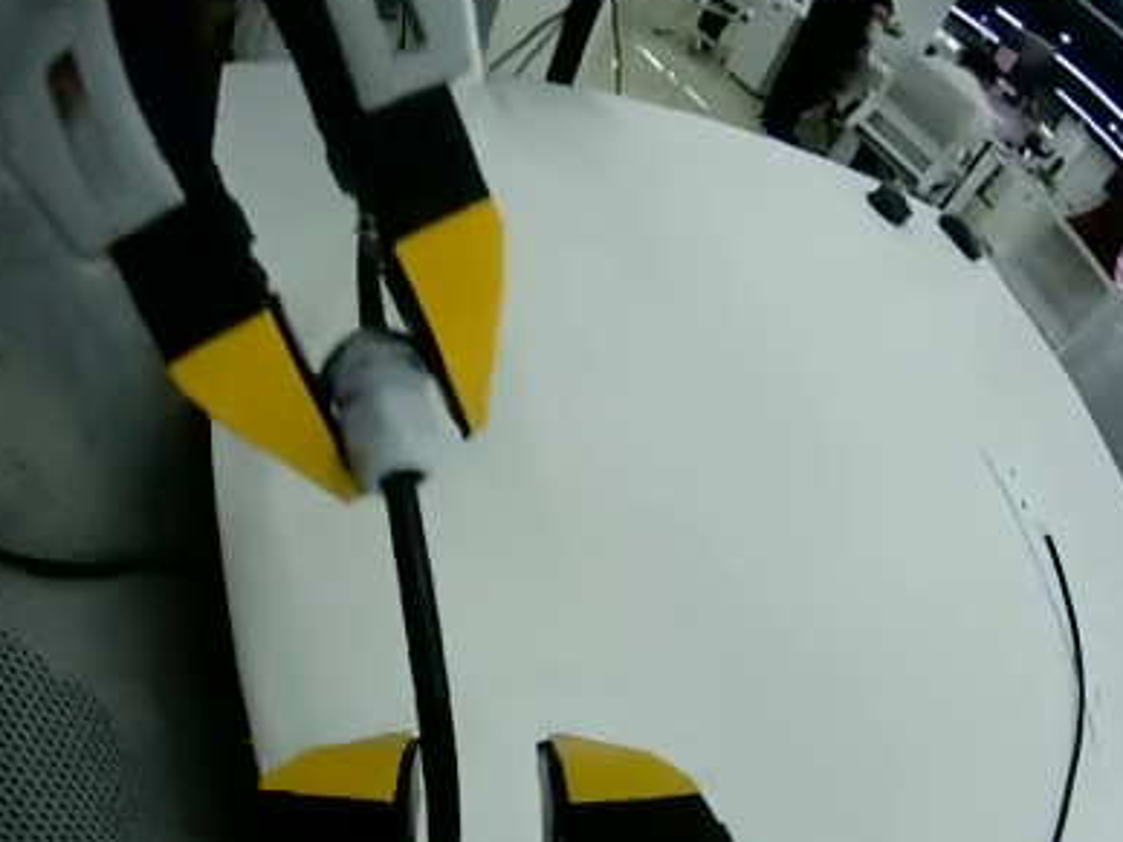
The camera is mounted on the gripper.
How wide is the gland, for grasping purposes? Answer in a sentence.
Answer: Width-wise, the gland comes in at 2.0 centimetres.
